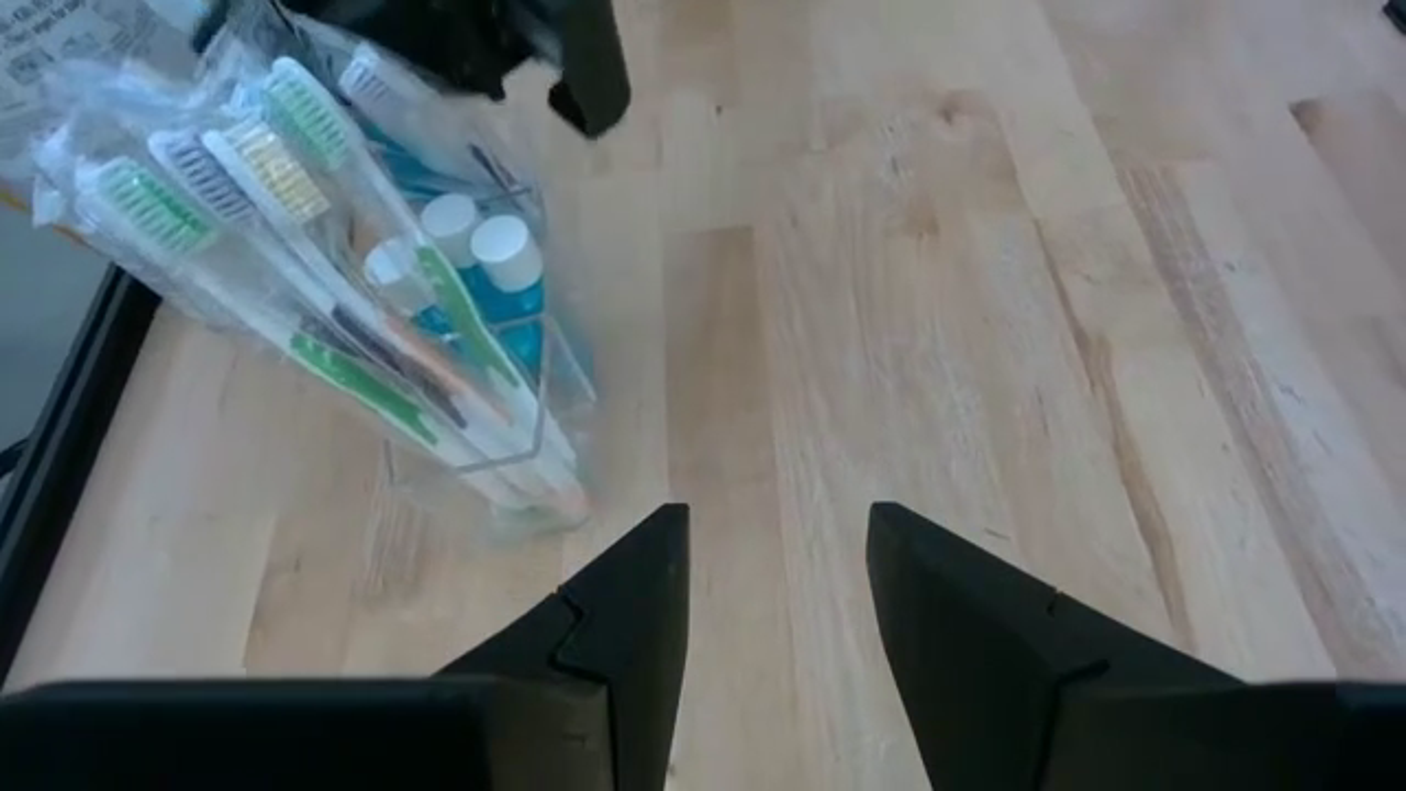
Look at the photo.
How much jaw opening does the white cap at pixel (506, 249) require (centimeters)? 2.1
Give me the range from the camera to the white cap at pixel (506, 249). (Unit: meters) 0.262
